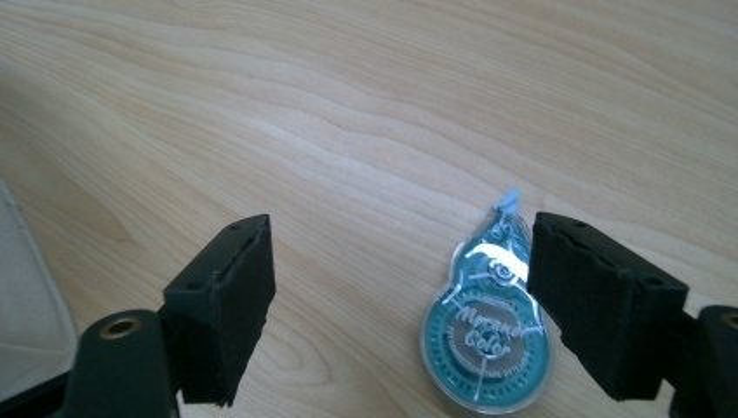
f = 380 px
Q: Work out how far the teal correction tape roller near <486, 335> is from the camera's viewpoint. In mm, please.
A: Looks like 149 millimetres.
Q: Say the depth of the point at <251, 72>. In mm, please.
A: I'd estimate 227 millimetres.
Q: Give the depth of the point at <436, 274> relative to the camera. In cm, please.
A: Looks like 17.2 centimetres.
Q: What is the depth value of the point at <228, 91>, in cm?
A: Its depth is about 22.1 centimetres.
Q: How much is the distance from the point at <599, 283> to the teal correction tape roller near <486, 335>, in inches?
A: They're about 3.3 inches apart.
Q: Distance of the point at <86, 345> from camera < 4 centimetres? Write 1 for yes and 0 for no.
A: 0
